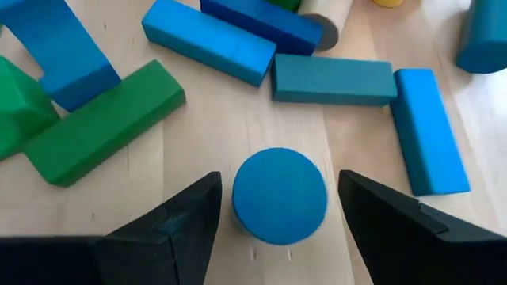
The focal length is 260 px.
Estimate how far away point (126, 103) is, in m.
0.126
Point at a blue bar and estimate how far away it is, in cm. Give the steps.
Position in the image: (182, 28)
Edge pixels: (147, 14), (268, 66)
Apparent span = sqrt((268 - 147)^2 + (66 - 14)^2) = 132 px
Actual span: about 7.4 cm
Depth = focal length * actual span / apparent span = 260 * 7.4 / 132 = 14.6 cm
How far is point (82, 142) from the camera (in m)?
0.118
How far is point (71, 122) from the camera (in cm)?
11.9
